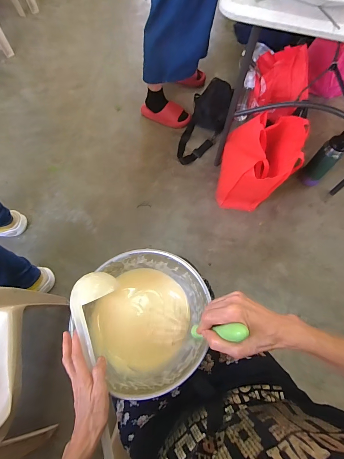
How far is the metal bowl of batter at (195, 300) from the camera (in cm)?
50.8
